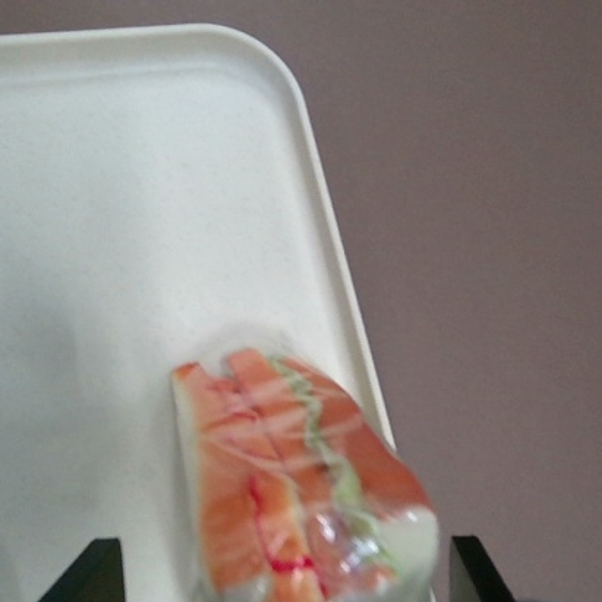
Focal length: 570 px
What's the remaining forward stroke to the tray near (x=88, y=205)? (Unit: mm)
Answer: 60
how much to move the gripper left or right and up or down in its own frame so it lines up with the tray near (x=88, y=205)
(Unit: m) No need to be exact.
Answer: 0.08 left, 0.10 up
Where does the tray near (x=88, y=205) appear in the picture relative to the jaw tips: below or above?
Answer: above
